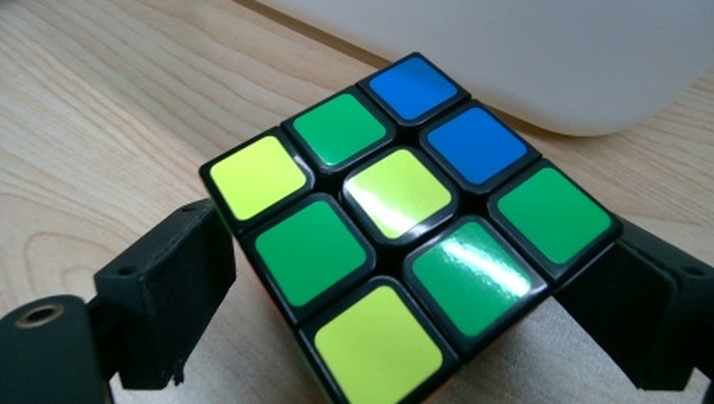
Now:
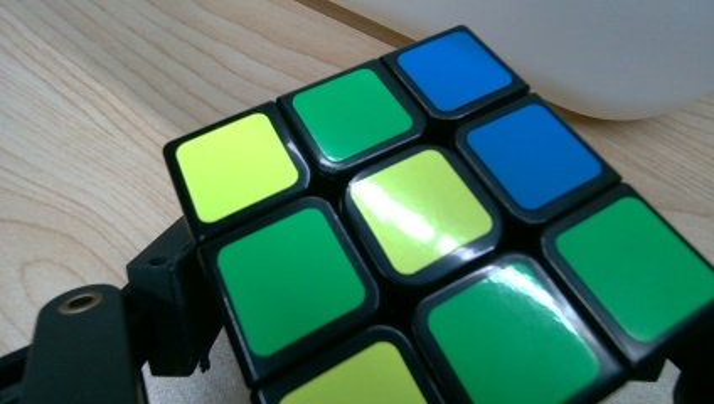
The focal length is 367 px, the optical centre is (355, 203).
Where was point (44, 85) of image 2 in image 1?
[76, 112]
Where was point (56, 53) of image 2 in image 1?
[85, 83]
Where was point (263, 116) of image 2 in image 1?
[272, 138]
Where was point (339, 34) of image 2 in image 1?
[337, 62]
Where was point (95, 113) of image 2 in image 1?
[121, 137]
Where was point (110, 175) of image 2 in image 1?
[136, 192]
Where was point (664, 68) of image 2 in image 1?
[613, 93]
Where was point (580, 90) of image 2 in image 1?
[547, 111]
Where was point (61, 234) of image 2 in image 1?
[95, 245]
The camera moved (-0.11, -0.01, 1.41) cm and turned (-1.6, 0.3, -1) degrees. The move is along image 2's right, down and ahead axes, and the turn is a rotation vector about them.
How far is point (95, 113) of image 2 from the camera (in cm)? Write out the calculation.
Same point in image 1: (121, 137)
Lens distortion: small
Corrected for the turn = (121, 137) rotated by (1.6, -0.3, 1) degrees = (118, 122)
Shift in x = 118 - 95 = 23 px
Pixels from centre = 118 - 355 = -237 px
Depth = (focal length · move right - pixels from centre · move ahead) / shift = (367 · (-0.11) - (-237) · 1.41) / 23 = (-40.37 - (-334.17)) / 23 = 293.8 / 23 = 12.8 cm
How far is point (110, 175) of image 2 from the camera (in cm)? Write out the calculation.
Same point in image 1: (136, 192)
Lens distortion: small
Corrected for the turn = (136, 192) rotated by (1.6, -0.3, 1) degrees = (133, 178)
Shift in x = 133 - 110 = 23 px
Pixels from centre = 133 - 355 = -222 px
Depth = (focal length · move right - pixels from centre · move ahead) / shift = (367 · (-0.11) - (-222) · 1.41) / 23 = (-40.37 - (-313.02)) / 23 = 272.65 / 23 = 11.9 cm
